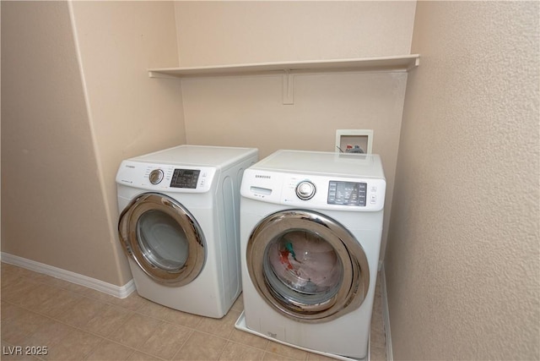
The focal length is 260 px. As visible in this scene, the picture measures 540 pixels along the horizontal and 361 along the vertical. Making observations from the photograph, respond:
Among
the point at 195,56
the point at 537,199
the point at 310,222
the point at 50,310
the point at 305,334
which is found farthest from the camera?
the point at 195,56

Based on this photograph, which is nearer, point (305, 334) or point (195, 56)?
point (305, 334)

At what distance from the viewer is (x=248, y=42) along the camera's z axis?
1901 millimetres

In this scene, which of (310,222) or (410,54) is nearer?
(310,222)

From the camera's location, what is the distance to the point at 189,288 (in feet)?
5.03

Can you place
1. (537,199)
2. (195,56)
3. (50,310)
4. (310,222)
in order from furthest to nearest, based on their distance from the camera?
1. (195,56)
2. (50,310)
3. (310,222)
4. (537,199)

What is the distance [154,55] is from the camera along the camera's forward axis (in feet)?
6.04

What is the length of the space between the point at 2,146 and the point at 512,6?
261 centimetres

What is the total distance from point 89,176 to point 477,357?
72.0 inches

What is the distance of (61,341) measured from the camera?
1.45 meters

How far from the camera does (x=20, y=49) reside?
4.89 ft

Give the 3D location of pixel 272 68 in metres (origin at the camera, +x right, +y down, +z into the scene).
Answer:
(0.02, -0.74, 1.74)

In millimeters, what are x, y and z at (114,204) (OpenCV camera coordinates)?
(-957, 145, 1621)

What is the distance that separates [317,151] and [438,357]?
1249 millimetres

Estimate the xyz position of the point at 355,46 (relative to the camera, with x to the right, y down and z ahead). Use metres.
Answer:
(0.55, -0.86, 1.69)

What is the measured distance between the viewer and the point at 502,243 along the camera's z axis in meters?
0.48

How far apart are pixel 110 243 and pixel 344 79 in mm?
1855

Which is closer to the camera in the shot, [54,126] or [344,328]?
[344,328]

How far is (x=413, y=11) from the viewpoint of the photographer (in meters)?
1.55

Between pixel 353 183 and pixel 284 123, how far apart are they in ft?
3.31

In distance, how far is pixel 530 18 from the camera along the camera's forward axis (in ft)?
1.48

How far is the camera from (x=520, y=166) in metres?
0.45

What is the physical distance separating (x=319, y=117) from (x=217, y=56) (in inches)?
35.8
